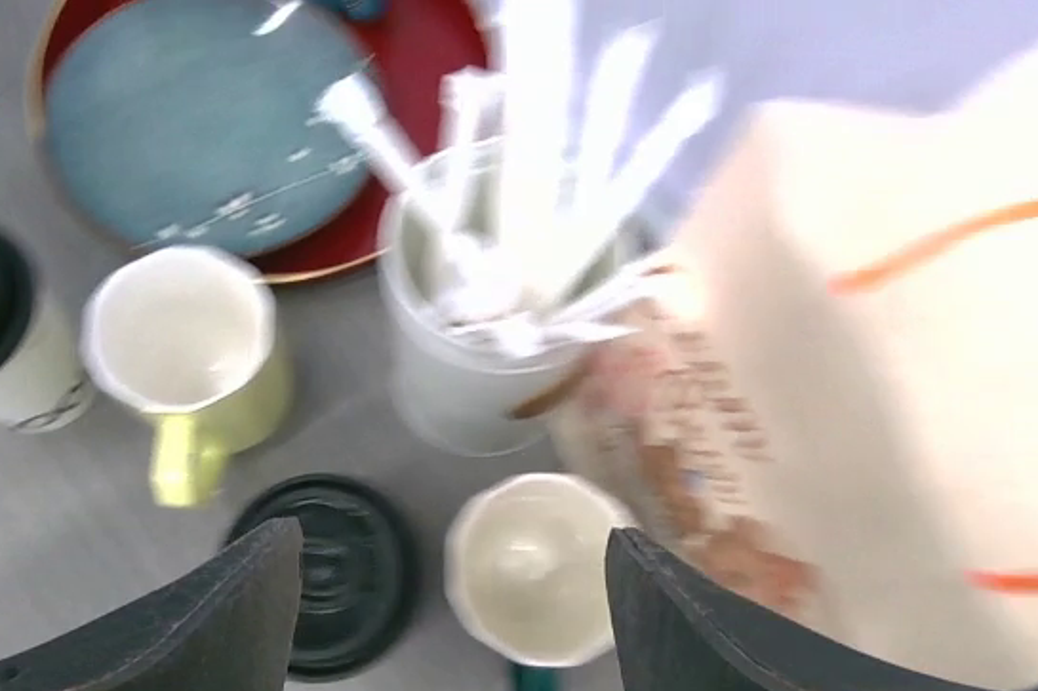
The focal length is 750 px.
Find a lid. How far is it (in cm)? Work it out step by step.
Position in the image: (357, 556)
Endpoints: (291, 480), (375, 658)
Size in pixels = √((375 − 291)² + (658 − 480)²) = 197 px
True size ≈ 8.2 cm
Depth = focal length × true size / size in pixels = 750 × 8.2 / 197 = 31.2 cm
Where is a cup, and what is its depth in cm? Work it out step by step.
Position in the image: (183, 343)
Endpoints: (142, 259), (241, 450)
Size in pixels = √((241 − 142)² + (450 − 259)²) = 215 px
True size ≈ 10.8 cm
Depth = focal length × true size / size in pixels = 750 × 10.8 / 215 = 37.7 cm
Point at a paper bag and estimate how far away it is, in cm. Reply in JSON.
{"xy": [835, 425], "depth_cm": 20.9}
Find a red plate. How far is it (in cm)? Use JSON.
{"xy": [429, 35], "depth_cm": 51.4}
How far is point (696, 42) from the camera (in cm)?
41.6
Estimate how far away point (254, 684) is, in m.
0.115
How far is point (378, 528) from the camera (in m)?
0.312
